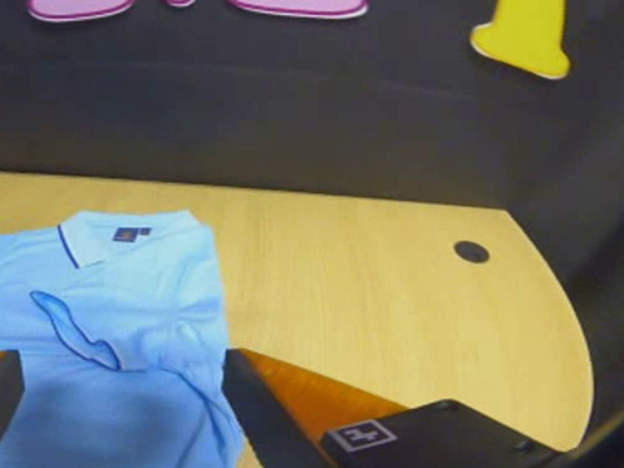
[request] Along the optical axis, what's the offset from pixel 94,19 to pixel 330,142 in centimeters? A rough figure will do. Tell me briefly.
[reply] Taking pixel 94,19 as the reference, pixel 330,142 is farther away by 21 cm.
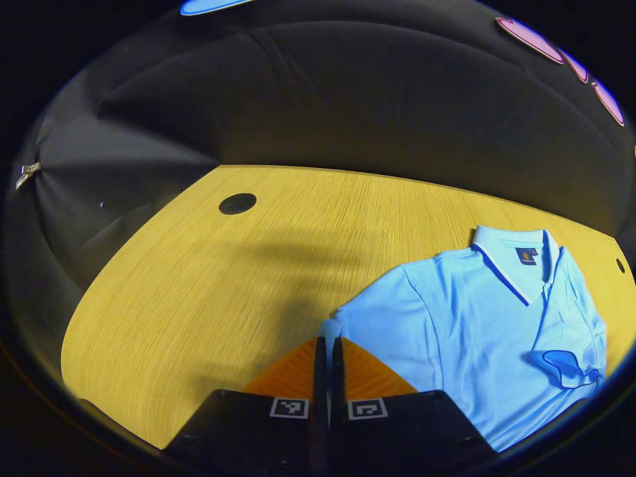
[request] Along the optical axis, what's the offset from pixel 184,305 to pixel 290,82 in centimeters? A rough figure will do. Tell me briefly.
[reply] Taking pixel 184,305 as the reference, pixel 290,82 is farther away by 3 cm.
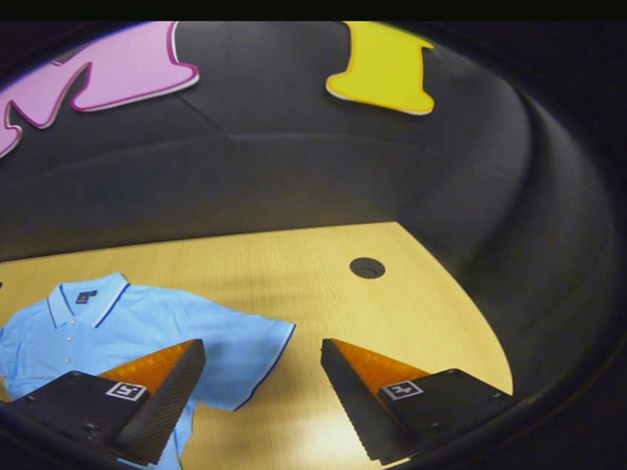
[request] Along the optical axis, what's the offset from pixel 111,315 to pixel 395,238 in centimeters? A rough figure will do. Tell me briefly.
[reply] Taking pixel 111,315 as the reference, pixel 395,238 is farther away by 23 cm.
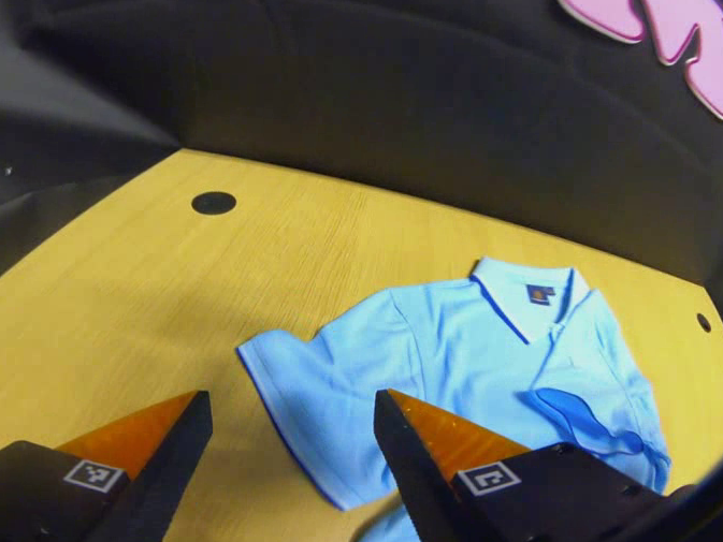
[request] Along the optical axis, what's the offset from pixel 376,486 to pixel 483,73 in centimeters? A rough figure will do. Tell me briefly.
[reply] Taking pixel 376,486 as the reference, pixel 483,73 is farther away by 10 cm.
